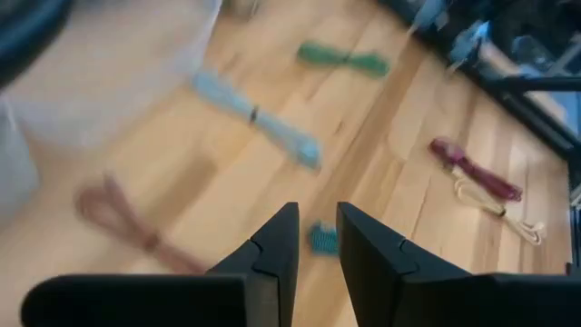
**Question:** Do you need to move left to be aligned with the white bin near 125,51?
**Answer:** Yes.

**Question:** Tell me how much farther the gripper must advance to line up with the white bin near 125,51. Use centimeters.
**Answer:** 23.4 centimeters.

